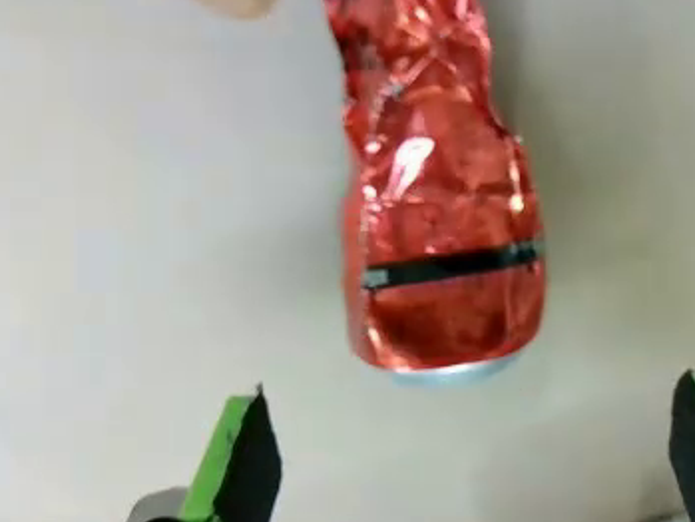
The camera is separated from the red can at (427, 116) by 0.154 metres.
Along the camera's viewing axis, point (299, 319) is 0.230 metres out.
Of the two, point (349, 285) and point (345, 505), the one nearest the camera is point (349, 285).
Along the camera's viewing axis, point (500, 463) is 0.233 metres out.
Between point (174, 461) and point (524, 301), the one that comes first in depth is point (524, 301).
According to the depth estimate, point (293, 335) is 0.232 metres from the camera.
